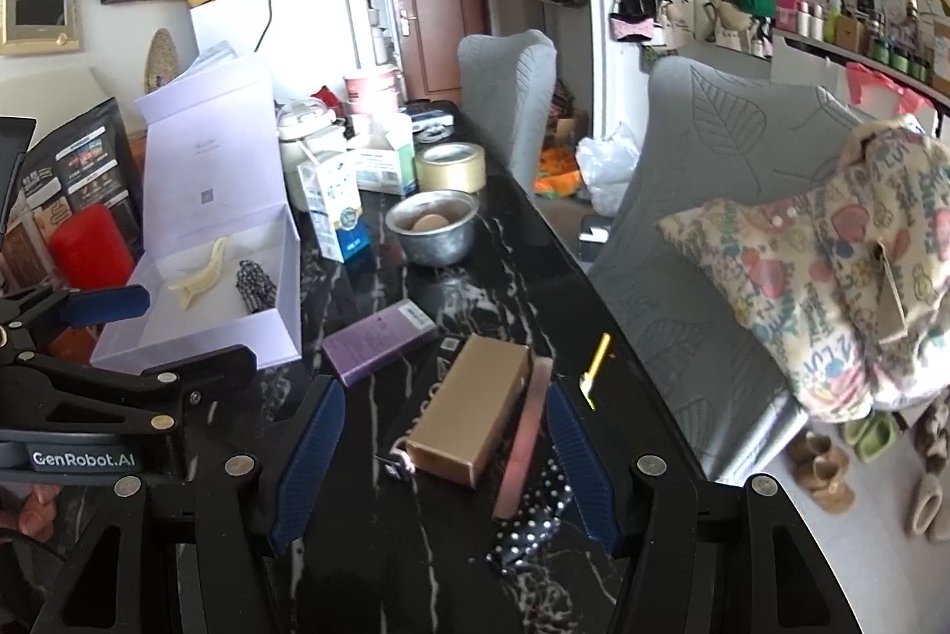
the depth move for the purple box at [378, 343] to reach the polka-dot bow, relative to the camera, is closer
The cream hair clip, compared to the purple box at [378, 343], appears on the left side in the image.
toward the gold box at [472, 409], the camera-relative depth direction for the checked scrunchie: closer
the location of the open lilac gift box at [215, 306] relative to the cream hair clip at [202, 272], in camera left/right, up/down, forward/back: 0.035 m right, 0.039 m down and 0.025 m back
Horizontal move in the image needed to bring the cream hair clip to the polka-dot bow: right.
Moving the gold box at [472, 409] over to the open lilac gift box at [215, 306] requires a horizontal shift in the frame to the left.
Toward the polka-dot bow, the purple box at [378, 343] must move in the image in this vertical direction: down.
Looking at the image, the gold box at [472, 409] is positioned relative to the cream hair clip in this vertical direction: down.
